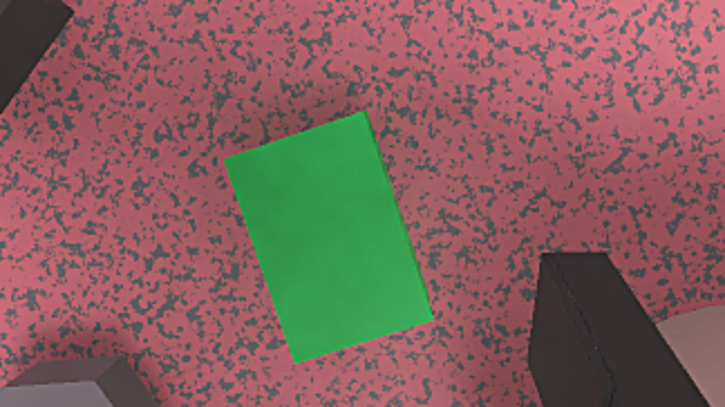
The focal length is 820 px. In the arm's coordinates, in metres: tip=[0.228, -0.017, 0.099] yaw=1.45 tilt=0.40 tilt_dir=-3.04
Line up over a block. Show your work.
Block: at (330, 238)
Where the gripper would land: (285, 248)
Offset right in the image ~ 0.008 m
Offset up in the image ~ 0.002 m
Image right, in the arm's axes = (cos(yaw), sin(yaw)) = (cos(1.45), sin(1.45)) = (0.121, 0.993)
Image up, in the arm's axes = (-sin(yaw), cos(yaw)) = (-0.993, 0.121)
Move = offset right * image right + offset up * image up = 0.008 * (0.121, 0.993) + 0.002 * (-0.993, 0.121) = (-0.001, 0.008) m
Goal = tip + move = (0.228, -0.017) + (-0.001, 0.008) = (0.227, -0.009) m
Distance to move = sqrt((-0.001)**2 + 0.008**2) = 0.008 m
Lined up before the move (within 0.02 m)? 0.008 < 0.02, so yes
